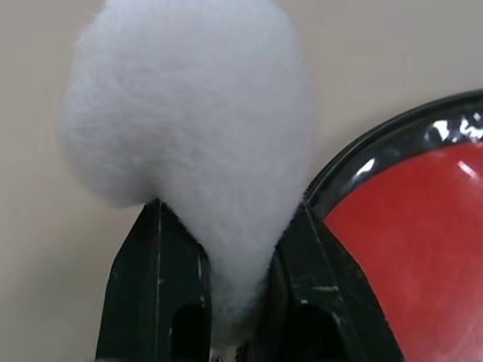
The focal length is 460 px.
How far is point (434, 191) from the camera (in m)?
0.151
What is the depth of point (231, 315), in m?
0.069
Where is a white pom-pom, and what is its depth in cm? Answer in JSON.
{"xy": [191, 108], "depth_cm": 6.6}
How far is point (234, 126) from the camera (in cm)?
6.5
